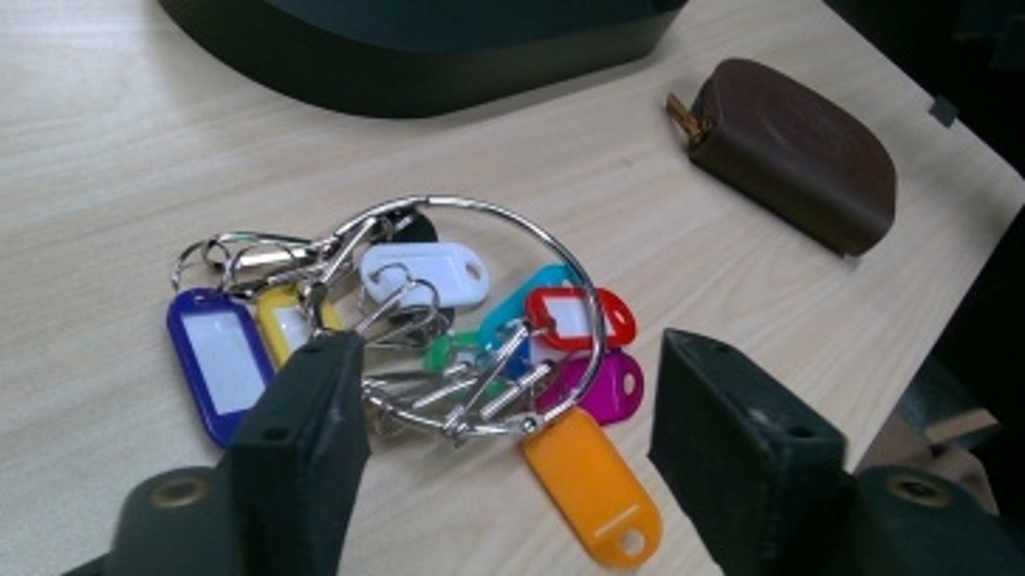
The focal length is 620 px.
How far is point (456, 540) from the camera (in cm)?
15.6
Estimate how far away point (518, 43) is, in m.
0.234
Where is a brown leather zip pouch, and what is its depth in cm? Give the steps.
Pixel: (794, 148)
Opposite edges: (700, 93), (893, 215)
Apparent size = sqrt((893 - 700)**2 + (215 - 93)**2) = 228 px
True size ~ 10.7 cm
Depth = focal length * true size / apparent size = 620 * 10.7 / 228 = 29.1 cm
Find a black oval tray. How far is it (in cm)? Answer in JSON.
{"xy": [419, 63], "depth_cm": 20.9}
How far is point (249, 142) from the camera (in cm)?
19.7
